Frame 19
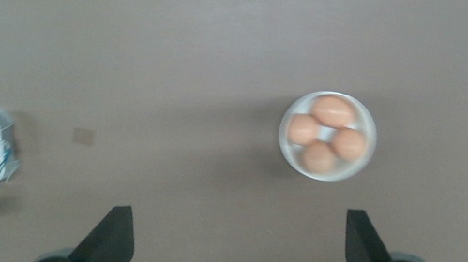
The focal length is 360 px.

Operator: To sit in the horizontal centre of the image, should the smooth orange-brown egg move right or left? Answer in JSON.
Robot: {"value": "left"}
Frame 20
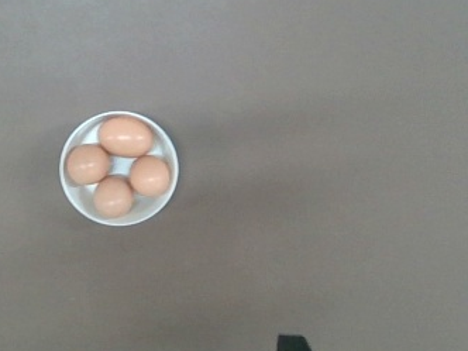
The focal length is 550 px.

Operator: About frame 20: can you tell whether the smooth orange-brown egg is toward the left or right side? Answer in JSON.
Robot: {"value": "left"}
